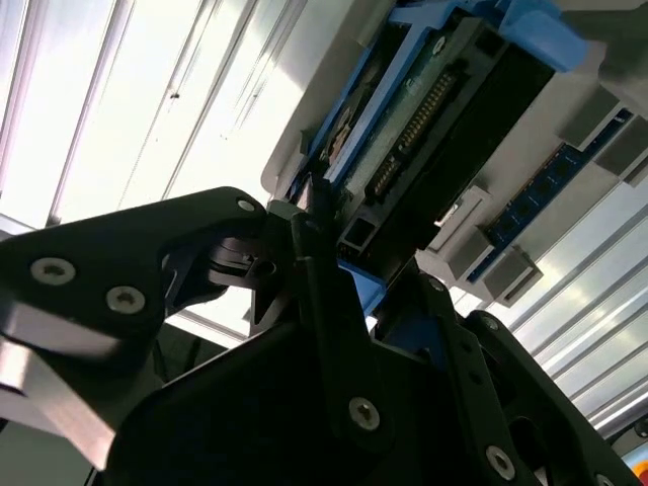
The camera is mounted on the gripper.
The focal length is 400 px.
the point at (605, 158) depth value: 9.9 in
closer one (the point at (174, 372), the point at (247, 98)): the point at (247, 98)
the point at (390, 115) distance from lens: 5.1 in
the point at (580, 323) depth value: 13.4 in
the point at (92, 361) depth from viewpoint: 2.6 in
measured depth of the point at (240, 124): 9.9 in
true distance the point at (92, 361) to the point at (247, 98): 8.1 in
